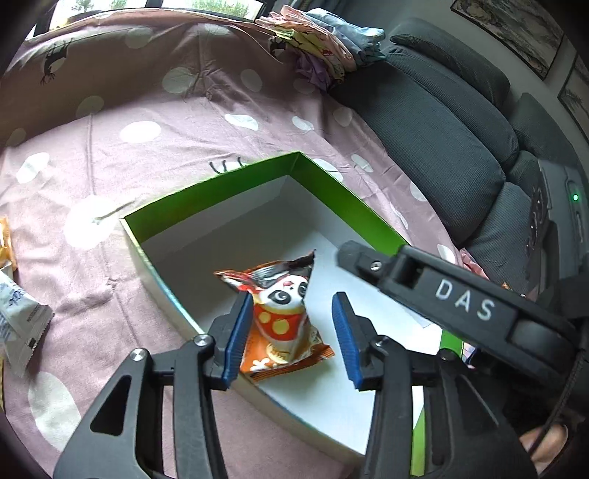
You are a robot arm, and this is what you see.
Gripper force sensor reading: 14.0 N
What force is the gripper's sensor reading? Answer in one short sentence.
The gripper's force sensor reads 14.0 N.
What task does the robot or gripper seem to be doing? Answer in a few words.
Picking or placing a snack packet
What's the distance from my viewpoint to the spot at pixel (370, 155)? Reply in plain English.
About 578 mm.
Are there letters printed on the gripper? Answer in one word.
Yes
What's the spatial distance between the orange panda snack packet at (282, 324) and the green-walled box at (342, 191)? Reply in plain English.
Close to 158 mm.
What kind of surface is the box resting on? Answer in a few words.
A pinkish cloth with white dots
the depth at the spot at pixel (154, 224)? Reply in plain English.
Around 140 mm.
